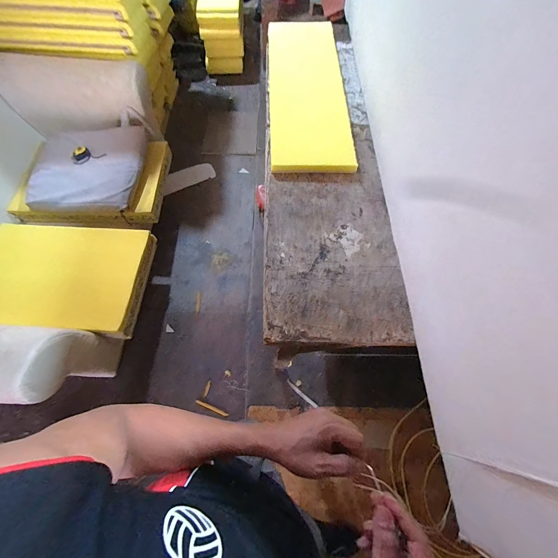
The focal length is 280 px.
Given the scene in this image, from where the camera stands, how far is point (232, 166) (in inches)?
76.51

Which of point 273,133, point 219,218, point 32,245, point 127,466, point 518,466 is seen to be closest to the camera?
point 127,466

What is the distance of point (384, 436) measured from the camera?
4.229ft

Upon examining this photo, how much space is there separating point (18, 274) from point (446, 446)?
1.66m

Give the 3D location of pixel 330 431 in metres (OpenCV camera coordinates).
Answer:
(0.066, 0.197, 0.364)

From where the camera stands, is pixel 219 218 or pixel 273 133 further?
pixel 219 218

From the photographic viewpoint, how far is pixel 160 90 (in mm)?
1826

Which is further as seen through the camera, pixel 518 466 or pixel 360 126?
pixel 360 126

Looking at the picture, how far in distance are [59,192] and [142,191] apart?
402mm

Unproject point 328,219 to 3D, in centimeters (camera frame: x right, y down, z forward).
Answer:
(15.5, -19.0, 89.8)

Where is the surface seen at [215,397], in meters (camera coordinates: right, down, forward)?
(-0.306, 0.563, 1.322)

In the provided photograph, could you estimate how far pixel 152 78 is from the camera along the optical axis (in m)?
1.72

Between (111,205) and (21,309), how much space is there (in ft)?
1.99

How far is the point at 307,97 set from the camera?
1.11 m

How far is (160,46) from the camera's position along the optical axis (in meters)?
1.79

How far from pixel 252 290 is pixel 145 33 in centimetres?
159.5

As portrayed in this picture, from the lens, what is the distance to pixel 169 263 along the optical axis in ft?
5.55

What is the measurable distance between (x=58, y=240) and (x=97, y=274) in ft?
0.73

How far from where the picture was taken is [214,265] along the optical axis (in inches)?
63.67

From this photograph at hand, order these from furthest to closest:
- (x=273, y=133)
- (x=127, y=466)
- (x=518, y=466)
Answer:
(x=273, y=133), (x=518, y=466), (x=127, y=466)

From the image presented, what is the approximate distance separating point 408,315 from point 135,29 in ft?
6.40

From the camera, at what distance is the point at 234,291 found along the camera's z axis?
1.55m

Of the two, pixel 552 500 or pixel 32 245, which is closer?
pixel 552 500
